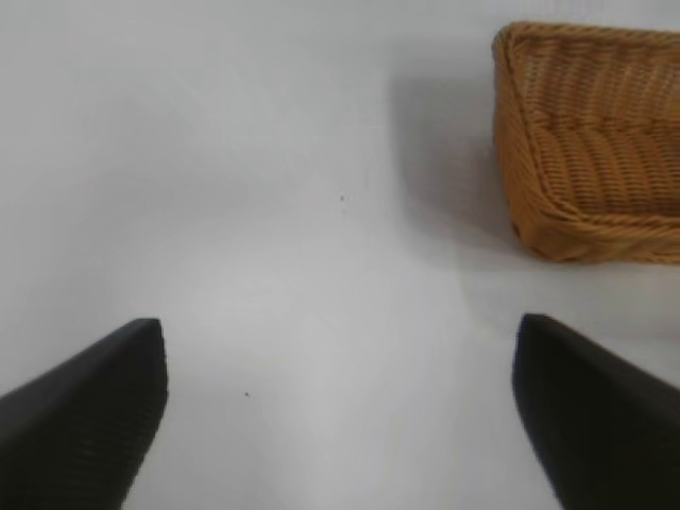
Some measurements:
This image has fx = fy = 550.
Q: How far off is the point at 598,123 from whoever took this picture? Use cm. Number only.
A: 49.4
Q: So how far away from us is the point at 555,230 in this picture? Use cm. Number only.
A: 35.0
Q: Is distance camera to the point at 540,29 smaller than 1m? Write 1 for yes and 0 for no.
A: 1
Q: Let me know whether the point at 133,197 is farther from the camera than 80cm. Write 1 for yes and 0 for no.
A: 0
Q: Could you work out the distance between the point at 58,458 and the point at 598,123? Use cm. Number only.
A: 51.1
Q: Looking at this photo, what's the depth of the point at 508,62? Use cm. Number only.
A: 42.2
